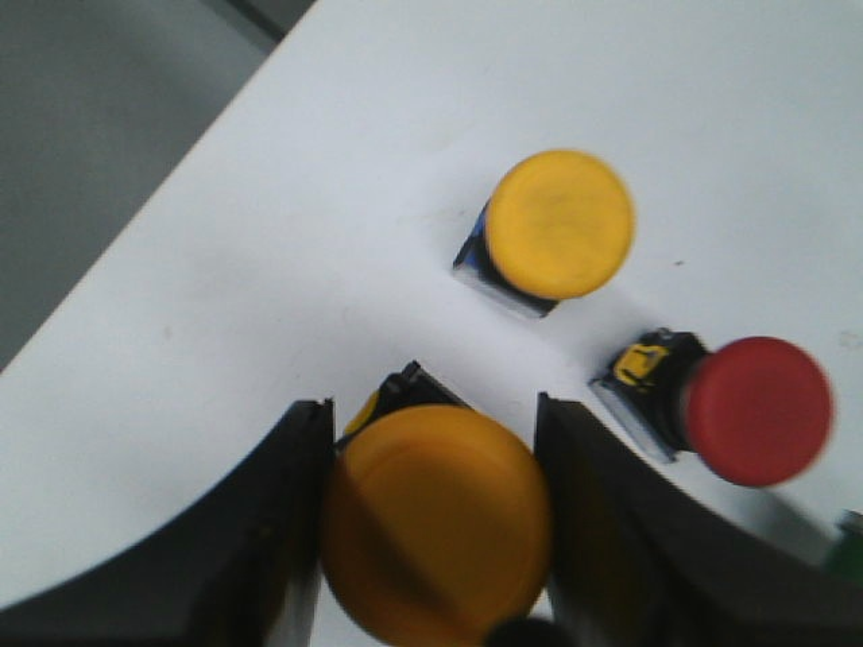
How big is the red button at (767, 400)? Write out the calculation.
Physical size: about 3.6 cm
Edges: (705, 463), (809, 359)
Apparent size = sqrt((809 - 705)^2 + (463 - 359)^2) = 147 px
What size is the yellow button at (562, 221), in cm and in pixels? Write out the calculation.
Physical size: about 3.8 cm
Edges: (506, 278), (613, 171)
Apparent size = sqrt((613 - 506)^2 + (278 - 171)^2) = 151 px
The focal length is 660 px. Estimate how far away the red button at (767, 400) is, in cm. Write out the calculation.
Distance = focal length * physical size / apparent size = 660 * 3.6 / 147 = 16.2 cm
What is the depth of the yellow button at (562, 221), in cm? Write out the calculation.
Distance = focal length * physical size / apparent size = 660 * 3.8 / 151 = 16.6 cm
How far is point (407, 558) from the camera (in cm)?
10.2
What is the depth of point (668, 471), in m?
0.238
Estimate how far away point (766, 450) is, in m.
0.162
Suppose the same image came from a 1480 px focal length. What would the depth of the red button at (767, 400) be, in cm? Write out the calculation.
Distance = focal length * physical size / apparent size = 1480 * 3.6 / 147 = 36.2 cm
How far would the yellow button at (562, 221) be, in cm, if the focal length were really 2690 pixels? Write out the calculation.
Distance = focal length * physical size / apparent size = 2690 * 3.8 / 151 = 67.7 cm
